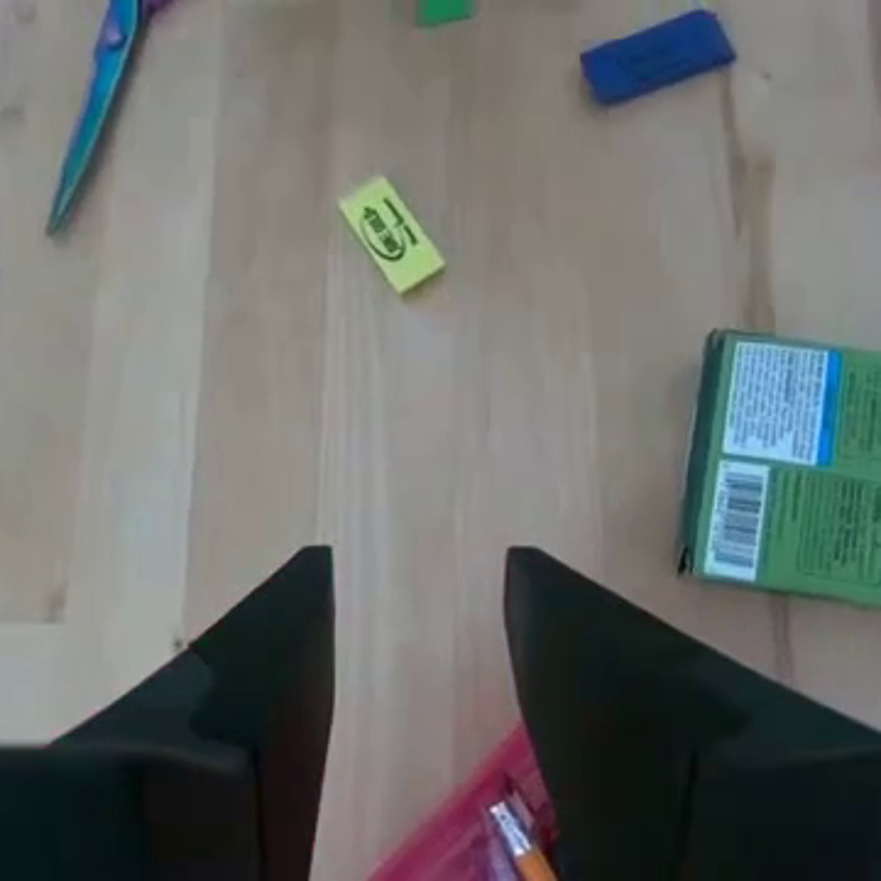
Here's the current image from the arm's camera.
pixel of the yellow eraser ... (392, 236)
